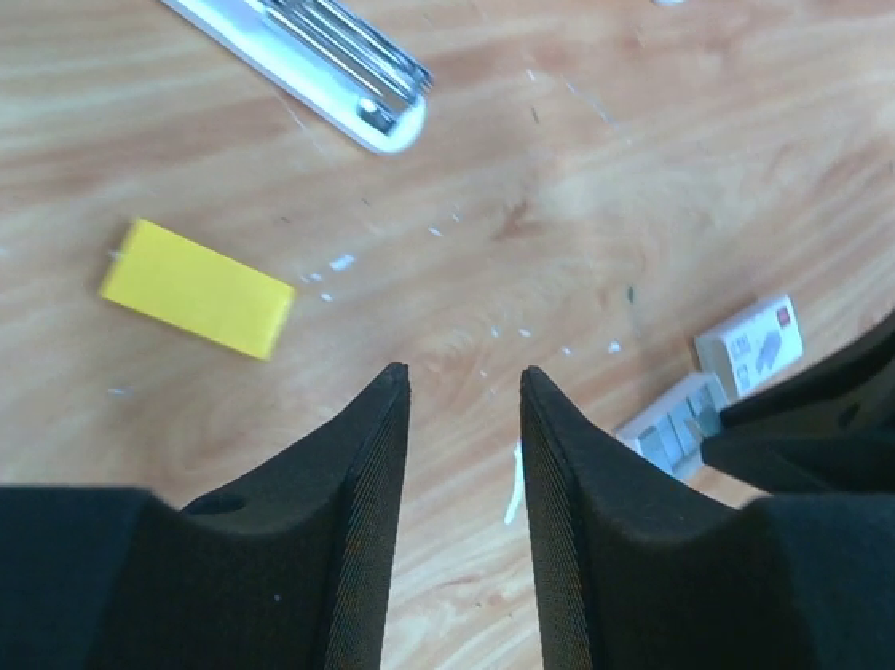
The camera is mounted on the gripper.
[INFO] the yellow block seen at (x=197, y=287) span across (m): 0.025
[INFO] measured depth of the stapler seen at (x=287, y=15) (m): 0.206
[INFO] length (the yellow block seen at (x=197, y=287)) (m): 0.050
